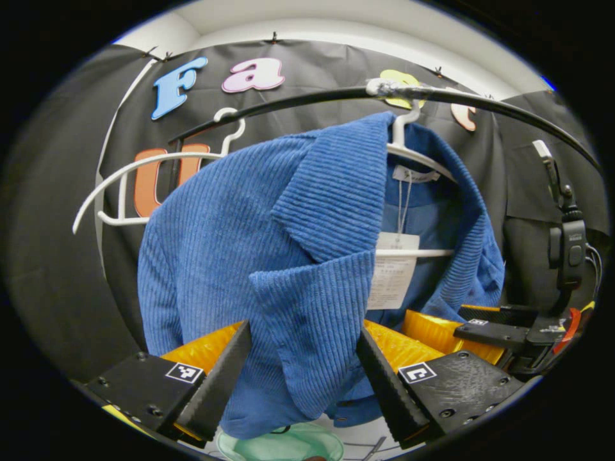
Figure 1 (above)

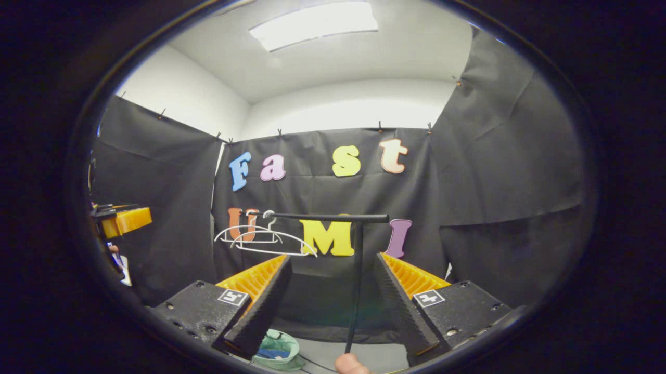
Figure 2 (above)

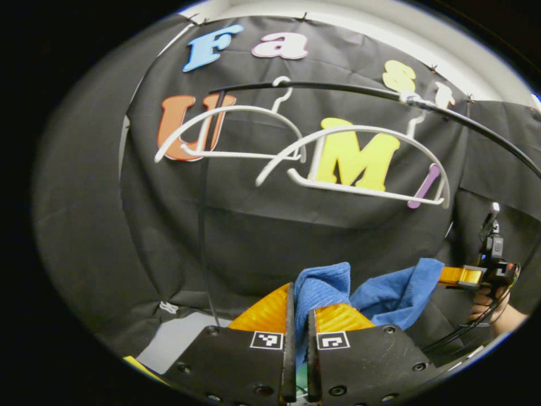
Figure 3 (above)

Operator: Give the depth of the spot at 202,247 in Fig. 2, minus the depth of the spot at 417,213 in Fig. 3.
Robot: 25.9 cm.
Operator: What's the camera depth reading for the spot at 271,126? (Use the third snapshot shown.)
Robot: 54.2 cm.
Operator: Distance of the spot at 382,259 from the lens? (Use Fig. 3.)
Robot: 69.0 cm.
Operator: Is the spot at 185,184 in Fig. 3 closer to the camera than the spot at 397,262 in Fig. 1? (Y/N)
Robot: N.
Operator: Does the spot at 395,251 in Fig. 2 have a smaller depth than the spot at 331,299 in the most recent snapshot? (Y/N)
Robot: N.
